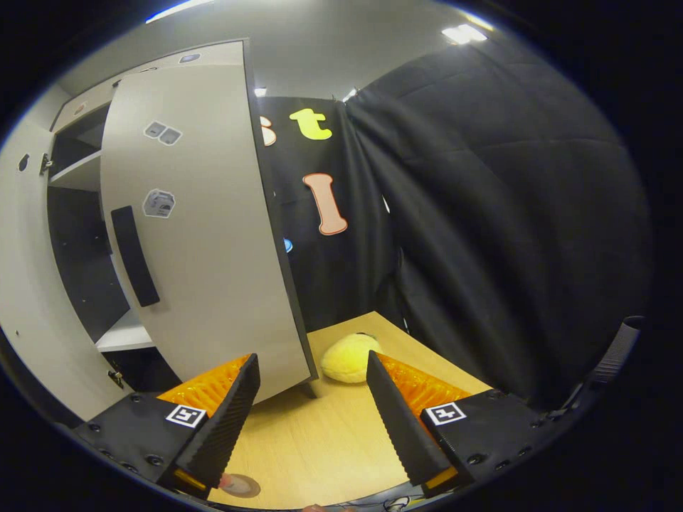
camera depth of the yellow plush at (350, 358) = 59 centimetres
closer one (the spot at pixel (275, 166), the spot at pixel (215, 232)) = the spot at pixel (215, 232)
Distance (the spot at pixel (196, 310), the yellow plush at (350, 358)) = 46 centimetres
